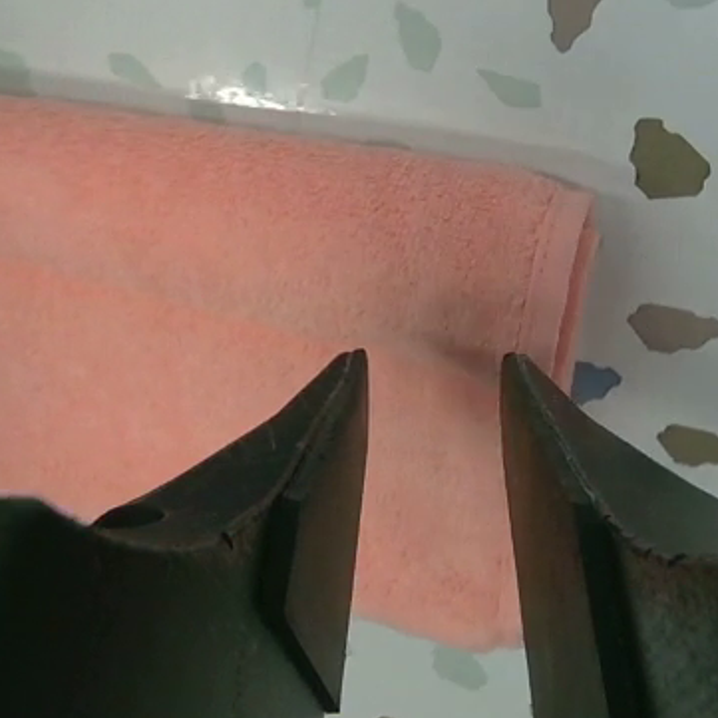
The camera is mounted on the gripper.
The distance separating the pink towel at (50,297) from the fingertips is 11.9 cm.
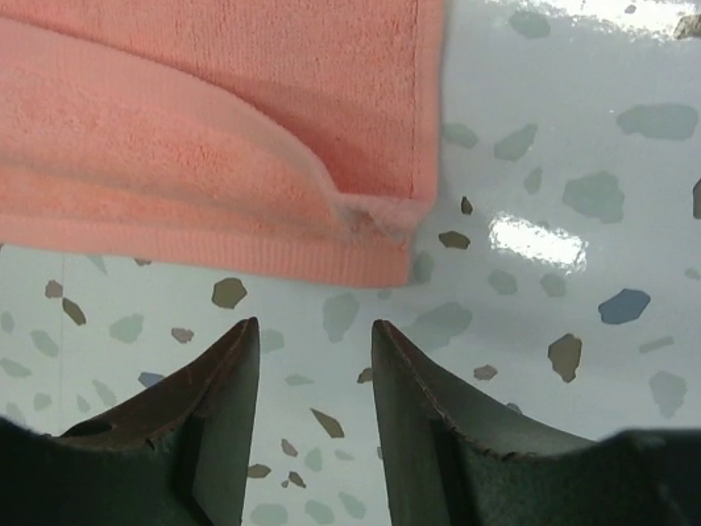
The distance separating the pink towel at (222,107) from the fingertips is 7.7 cm.
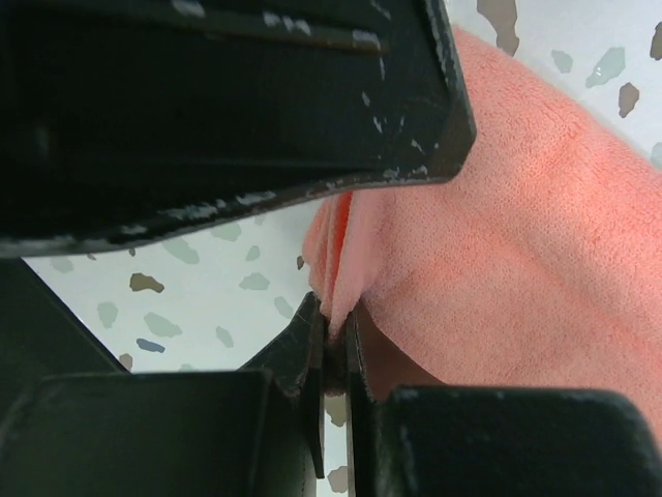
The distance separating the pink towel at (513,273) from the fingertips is 6.3 cm.
